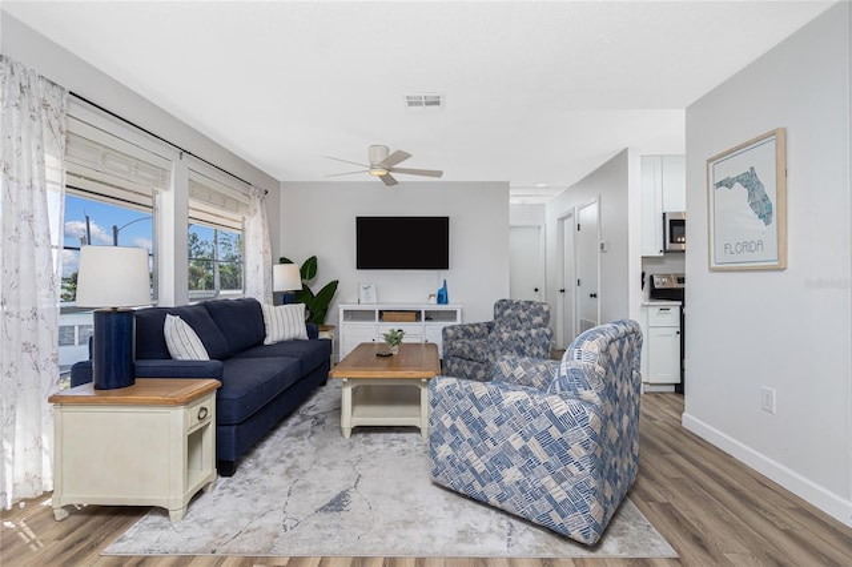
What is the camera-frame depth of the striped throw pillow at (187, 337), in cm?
254.1
